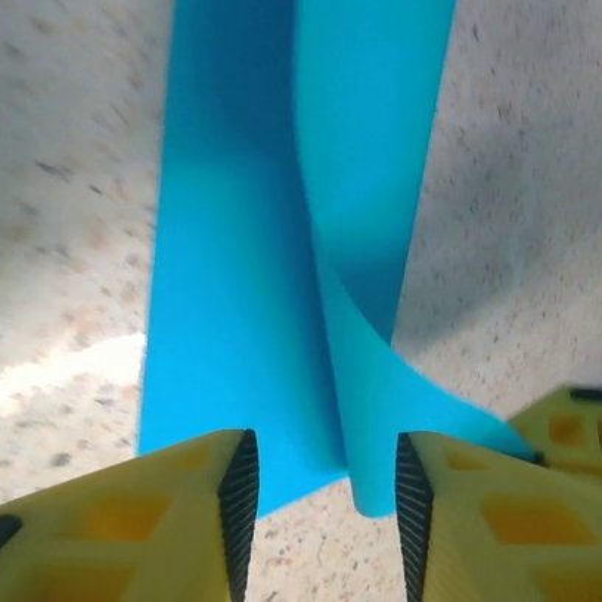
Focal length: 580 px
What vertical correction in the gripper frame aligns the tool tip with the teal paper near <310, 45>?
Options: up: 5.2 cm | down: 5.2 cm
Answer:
up: 5.2 cm
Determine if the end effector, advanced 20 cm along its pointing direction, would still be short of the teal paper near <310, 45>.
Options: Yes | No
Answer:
No
